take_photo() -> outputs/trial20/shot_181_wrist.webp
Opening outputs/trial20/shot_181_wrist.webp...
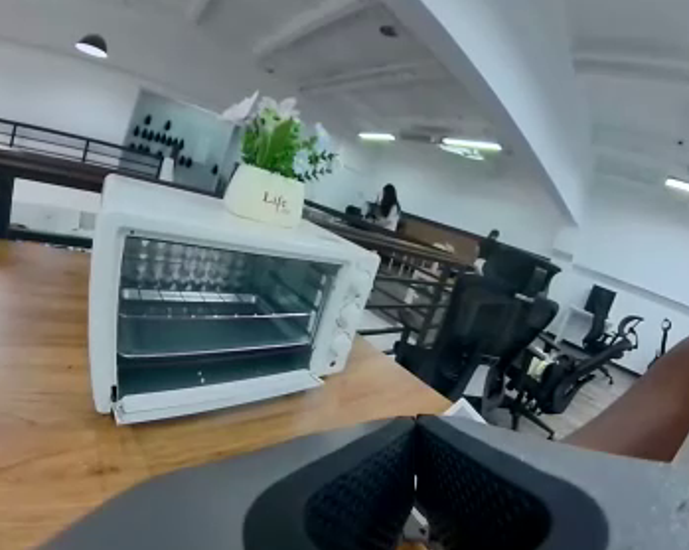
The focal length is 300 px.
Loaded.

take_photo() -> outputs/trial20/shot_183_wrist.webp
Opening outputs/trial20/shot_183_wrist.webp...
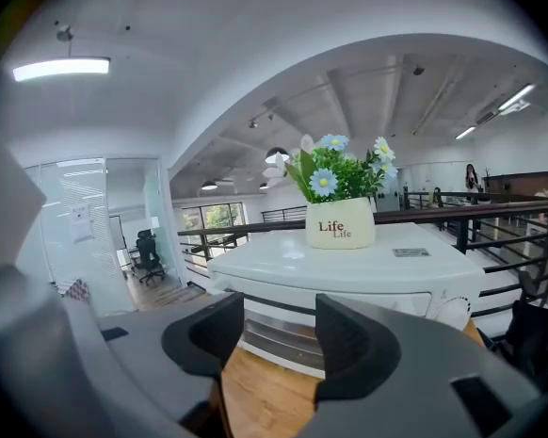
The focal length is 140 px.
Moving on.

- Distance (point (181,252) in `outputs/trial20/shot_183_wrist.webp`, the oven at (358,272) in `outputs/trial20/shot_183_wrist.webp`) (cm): 310
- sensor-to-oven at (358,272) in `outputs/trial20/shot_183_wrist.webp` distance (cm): 14
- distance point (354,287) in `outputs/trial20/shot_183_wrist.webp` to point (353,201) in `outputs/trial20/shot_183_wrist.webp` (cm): 13
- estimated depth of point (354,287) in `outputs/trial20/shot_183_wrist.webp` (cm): 13
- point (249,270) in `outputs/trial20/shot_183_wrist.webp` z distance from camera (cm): 21
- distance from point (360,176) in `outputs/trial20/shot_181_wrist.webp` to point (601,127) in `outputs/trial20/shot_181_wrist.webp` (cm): 459
